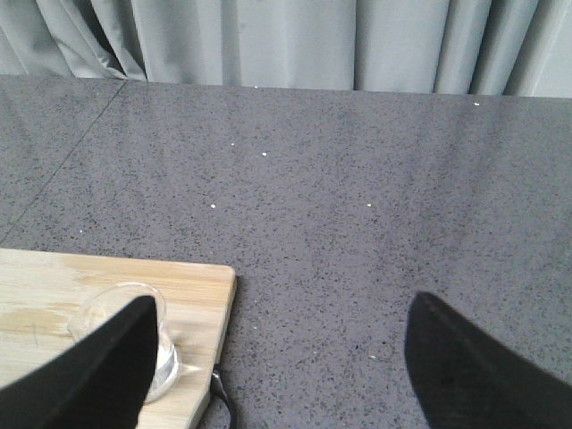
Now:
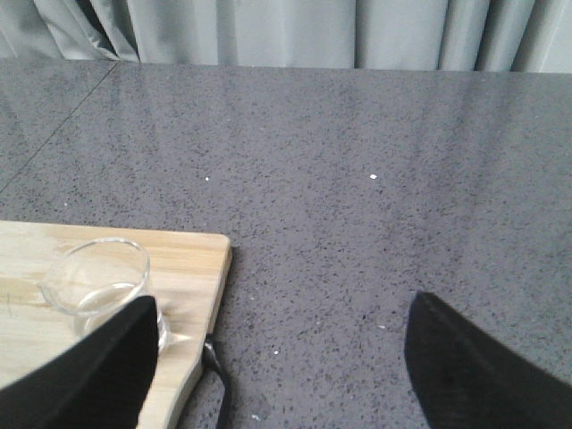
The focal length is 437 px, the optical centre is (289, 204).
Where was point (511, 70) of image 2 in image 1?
[504, 93]
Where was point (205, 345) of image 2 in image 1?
[212, 375]
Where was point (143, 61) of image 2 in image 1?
[150, 80]
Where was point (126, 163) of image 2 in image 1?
[137, 189]
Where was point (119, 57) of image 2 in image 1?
[127, 76]
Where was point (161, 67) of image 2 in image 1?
[167, 87]
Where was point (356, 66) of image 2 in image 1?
[355, 88]
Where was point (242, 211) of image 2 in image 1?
[246, 239]
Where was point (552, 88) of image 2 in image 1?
[543, 114]
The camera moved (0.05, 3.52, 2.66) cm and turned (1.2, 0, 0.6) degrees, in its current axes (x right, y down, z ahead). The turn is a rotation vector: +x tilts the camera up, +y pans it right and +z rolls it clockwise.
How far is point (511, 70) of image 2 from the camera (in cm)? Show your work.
Match in image 1: (504, 93)
Lens distortion: small
Without the rotation = (504, 93) rotated by (-1.2, 0, -0.6) degrees = (502, 100)
Shift in y = 100 − 70 = 30 px
Pixels from centre = 100 − 204 = -104 px
Depth = (focal length × move down − pixels from centre × move ahead) ÷ shift = (437 × 3.52 − (-104) × 2.66) ÷ 30 = (1538.24 − (-276.64)) ÷ 30 = 1814.88 ÷ 30 = 60.5 cm
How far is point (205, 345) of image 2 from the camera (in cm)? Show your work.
Match in image 1: (212, 375)
Lens distortion: small
Without the rotation = (212, 375) rotated by (-1.2, 0, -0.6) degrees = (213, 386)
Shift in y = 386 − 345 = 41 px
Pixels from centre = 386 − 204 = 182 px
Depth = (focal length × move down − pixels from centre × move ahead) ÷ shift = (437 × 3.52 − 182 × 2.66) ÷ 41 = (1538.24 − 484.12) ÷ 41 = 1054.12 ÷ 41 = 25.7 cm
